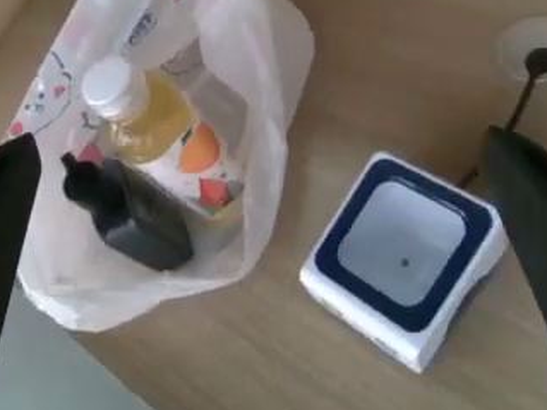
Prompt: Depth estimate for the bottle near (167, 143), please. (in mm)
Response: 390 mm

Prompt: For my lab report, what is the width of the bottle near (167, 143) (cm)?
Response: 6.1 cm

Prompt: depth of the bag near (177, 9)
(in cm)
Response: 51.1 cm

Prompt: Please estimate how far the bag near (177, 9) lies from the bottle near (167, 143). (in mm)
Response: 178 mm

